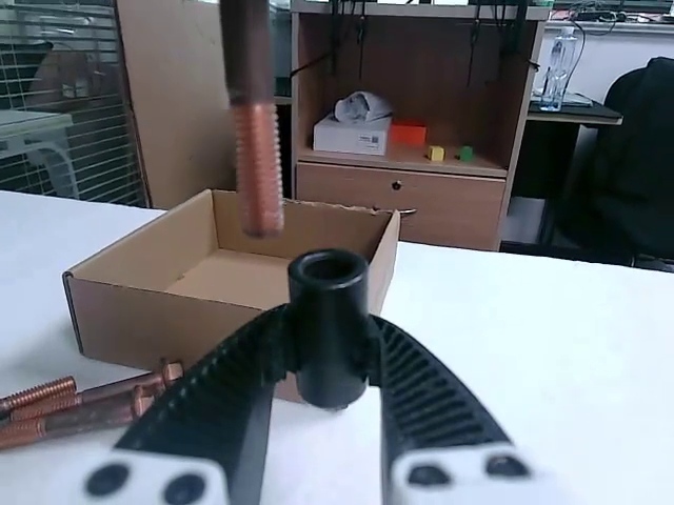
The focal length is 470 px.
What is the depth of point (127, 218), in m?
0.463
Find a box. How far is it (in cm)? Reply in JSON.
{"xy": [120, 302], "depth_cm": 24.0}
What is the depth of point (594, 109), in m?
1.517
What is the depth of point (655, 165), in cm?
172.0
